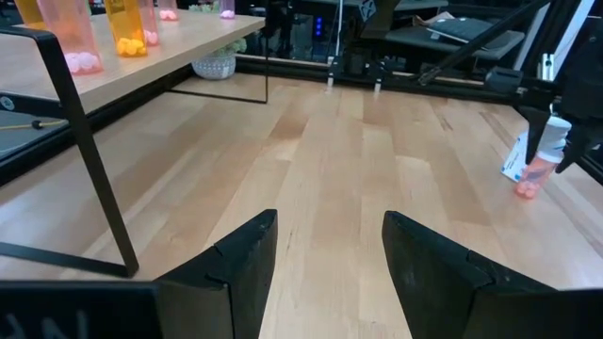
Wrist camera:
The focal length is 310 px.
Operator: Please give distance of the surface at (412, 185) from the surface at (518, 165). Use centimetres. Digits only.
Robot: 15.1
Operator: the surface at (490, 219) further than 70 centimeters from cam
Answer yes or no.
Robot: no
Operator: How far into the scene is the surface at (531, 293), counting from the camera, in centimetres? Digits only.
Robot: 4.6
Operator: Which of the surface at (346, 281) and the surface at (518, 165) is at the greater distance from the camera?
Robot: surface at (518, 165)
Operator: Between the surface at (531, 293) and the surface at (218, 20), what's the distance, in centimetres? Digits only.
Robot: 49.5
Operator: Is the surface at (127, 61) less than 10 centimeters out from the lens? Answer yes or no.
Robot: no
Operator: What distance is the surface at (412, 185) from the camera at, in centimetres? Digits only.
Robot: 38.5
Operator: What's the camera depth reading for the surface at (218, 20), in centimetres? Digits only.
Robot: 44.5
